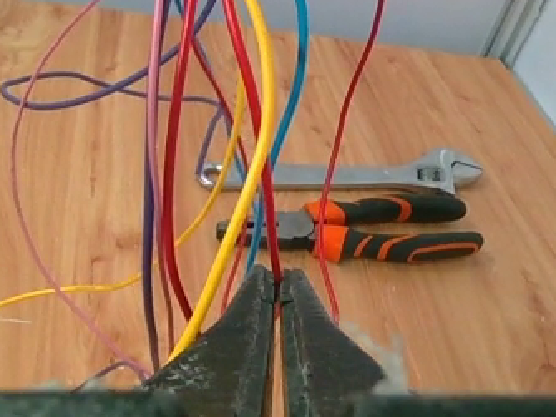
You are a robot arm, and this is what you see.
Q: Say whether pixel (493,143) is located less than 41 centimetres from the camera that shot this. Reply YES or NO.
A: NO
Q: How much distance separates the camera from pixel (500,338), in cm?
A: Around 43.8 centimetres.
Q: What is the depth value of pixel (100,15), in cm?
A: Depth: 63.5 centimetres.
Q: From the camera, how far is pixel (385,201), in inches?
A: It's 19.0 inches away.
